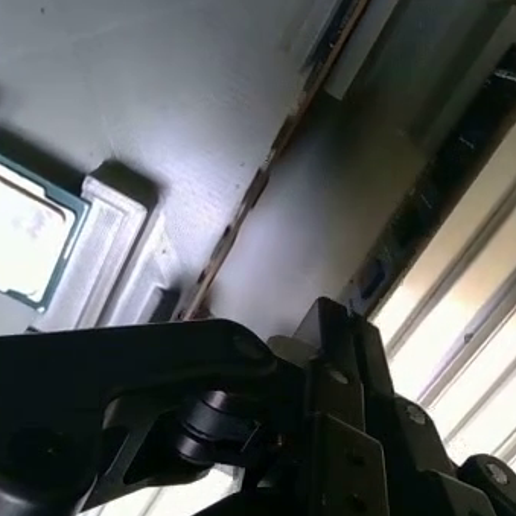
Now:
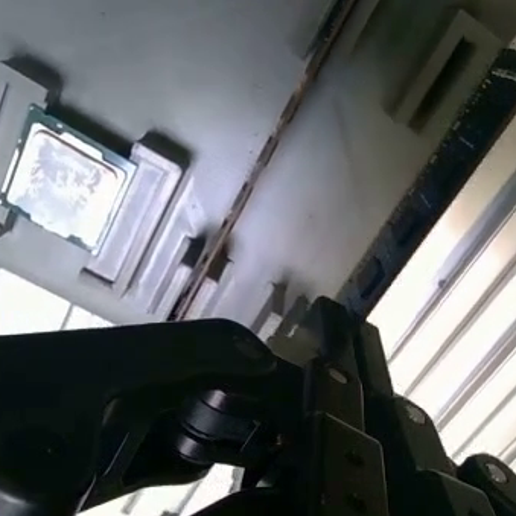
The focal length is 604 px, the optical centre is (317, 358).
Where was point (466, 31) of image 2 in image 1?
out of view
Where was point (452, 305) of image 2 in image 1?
[482, 367]
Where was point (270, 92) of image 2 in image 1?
[258, 112]
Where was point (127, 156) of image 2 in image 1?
[77, 192]
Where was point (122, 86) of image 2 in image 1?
[70, 103]
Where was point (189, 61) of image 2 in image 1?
[154, 72]
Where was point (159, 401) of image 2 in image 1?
on the gripper
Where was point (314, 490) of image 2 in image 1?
on the gripper
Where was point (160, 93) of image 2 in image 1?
[118, 113]
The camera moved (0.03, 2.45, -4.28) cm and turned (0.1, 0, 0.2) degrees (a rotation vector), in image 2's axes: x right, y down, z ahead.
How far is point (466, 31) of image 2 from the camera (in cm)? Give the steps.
Match in image 1: out of view, so can't triangulate
Depth: about 17.1 cm
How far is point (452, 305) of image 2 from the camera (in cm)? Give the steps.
Match in image 1: (482, 367)
Lens distortion: small
Without the rotation = (482, 367) rotated by (-0.1, 0, -0.2) degrees = (482, 367)
Disparity in y = 367 - 305 = 62 px
Pixels from centre = 367 - 358 = 9 px
Depth = (focal length * move down - pixels from centre * move ahead) / disparity = (604 * 2.45 - 9 * (-4.28)) / 62 = (1479.8 - (-38.52)) / 62 = 1518.32 / 62 = 24.5 cm
